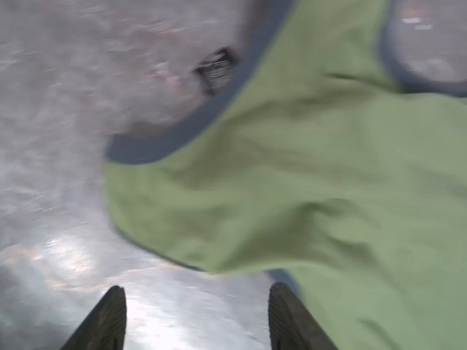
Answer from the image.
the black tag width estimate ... 1.3 inches.
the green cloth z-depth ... 9.6 inches.
